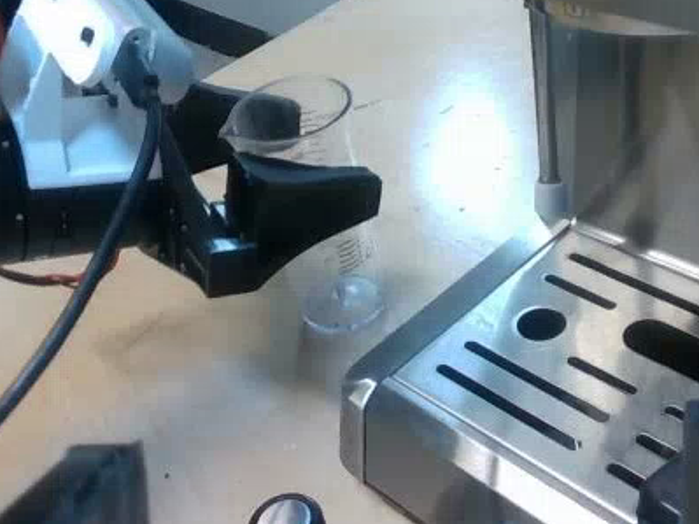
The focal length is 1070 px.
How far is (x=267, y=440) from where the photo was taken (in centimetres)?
46.8

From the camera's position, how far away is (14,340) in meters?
0.561

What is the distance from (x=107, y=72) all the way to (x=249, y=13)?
189.1cm

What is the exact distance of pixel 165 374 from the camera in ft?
1.695

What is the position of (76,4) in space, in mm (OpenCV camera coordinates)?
(-95, -90, 381)

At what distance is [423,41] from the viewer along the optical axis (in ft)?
2.404

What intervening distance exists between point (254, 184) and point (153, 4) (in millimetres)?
2160

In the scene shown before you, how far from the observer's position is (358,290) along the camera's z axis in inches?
19.47

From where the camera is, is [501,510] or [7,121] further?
[7,121]

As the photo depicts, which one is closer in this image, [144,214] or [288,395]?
[144,214]

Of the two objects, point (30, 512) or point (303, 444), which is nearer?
point (30, 512)

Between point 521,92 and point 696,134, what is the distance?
28.5cm

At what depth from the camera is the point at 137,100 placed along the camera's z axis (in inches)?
14.61

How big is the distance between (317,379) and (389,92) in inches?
10.15

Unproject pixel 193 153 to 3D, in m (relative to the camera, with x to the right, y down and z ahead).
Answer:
(-0.071, -0.050, 0.496)

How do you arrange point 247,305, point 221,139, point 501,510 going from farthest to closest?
point 247,305 → point 221,139 → point 501,510

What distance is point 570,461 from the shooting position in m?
0.353

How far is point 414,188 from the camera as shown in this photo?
0.595 m

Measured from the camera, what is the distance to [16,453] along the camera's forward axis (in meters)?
0.495

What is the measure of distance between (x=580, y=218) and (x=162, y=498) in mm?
211

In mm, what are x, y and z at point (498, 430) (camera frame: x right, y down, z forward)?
(52, 58, 369)

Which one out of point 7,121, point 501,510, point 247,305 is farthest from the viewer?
point 247,305

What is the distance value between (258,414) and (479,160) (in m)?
0.210
